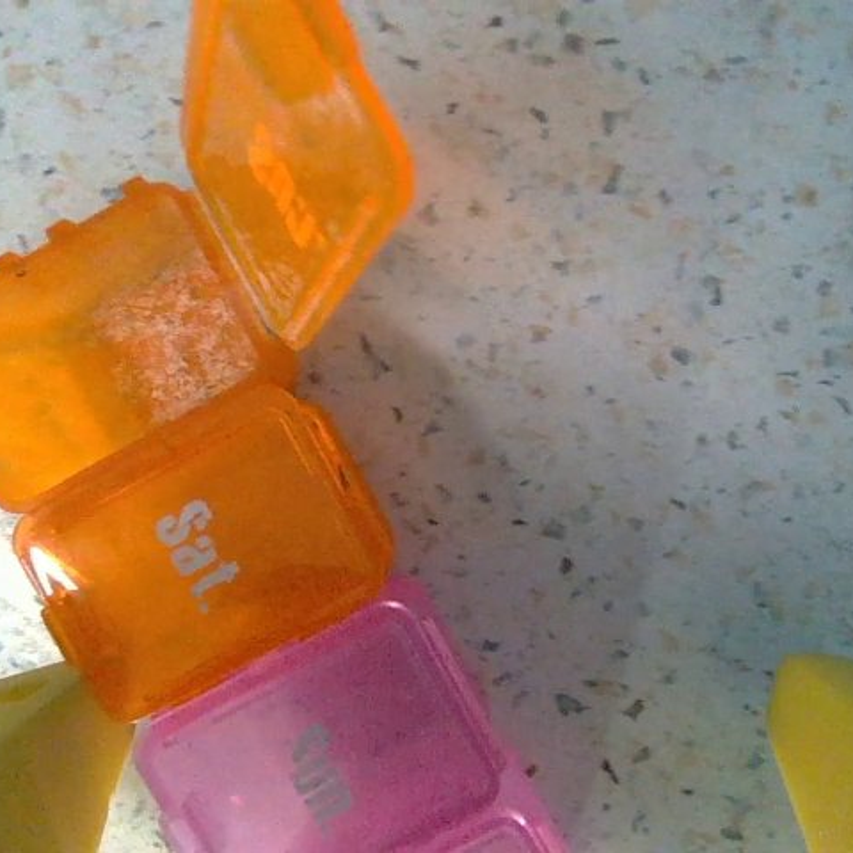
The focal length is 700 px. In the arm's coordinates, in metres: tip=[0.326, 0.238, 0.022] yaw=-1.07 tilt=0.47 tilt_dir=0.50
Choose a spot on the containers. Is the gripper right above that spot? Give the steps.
Containers: at (207, 542)
Going straight down, the gripper lands at: (448, 692)
Error right in the picture ≈ -0.029 m
Error up in the picture ≈ 0.023 m
Picture right, in the arm's axes = (cos(yaw), sin(yaw)) = (cos(-1.07), sin(-1.07)) = (0.480, -0.877)
Picture up, in the arm's axes = (-sin(yaw), cos(yaw)) = (0.877, 0.480)
Move = error right * picture right + error up * picture up = -0.029 * (0.480, -0.877) + 0.023 * (0.877, 0.480) = (0.006, 0.036) m
New position = tip + move = (0.326, 0.238) + (0.006, 0.036) = (0.332, 0.274) m
Length of the move = sqrt(0.006^2 + 0.036^2) = 0.036 m
Lined up (within 0.02 m)? 0.036 >= 0.02, so no
